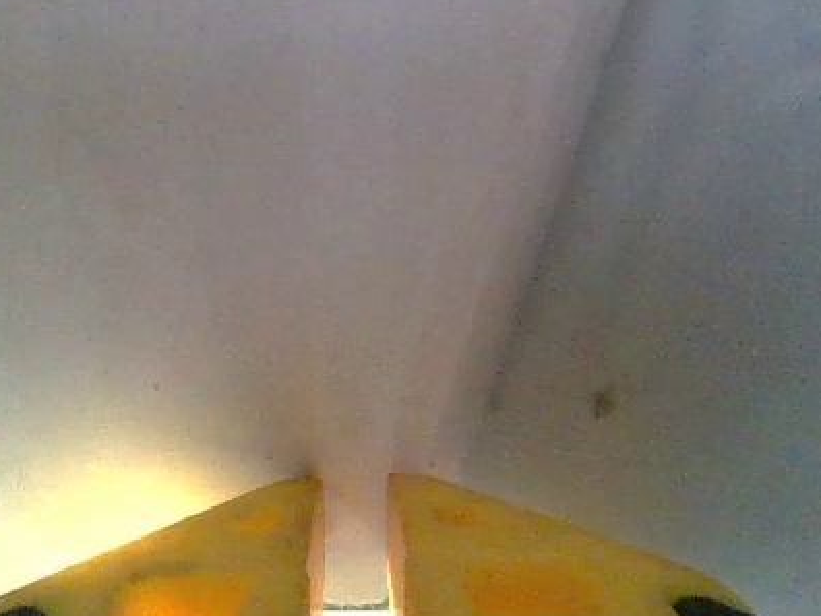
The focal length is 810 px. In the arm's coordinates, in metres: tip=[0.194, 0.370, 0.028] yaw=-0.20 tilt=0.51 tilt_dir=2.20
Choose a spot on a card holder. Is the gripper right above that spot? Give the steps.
Card holder: at (193, 85)
Where the gripper would land: (363, 506)
Error right in the picture: about -0.016 m
Error up in the picture: about 0.050 m
Picture right, in the arm's axes = (cos(yaw), sin(yaw)) = (cos(-0.20), sin(-0.20)) = (0.980, -0.199)
Picture up, in the arm's axes = (-sin(yaw), cos(yaw)) = (0.199, 0.980)
Move = error right * picture right + error up * picture up = -0.016 * (0.980, -0.199) + 0.050 * (0.199, 0.980) = (-0.006, 0.052) m
Target = tip + move = (0.194, 0.370) + (-0.006, 0.052) = (0.188, 0.422) m
Length of the move = sqrt((-0.006)^2 + 0.052^2) = 0.052 m
Lined up (within 0.02 m)? 0.052 >= 0.02, so no
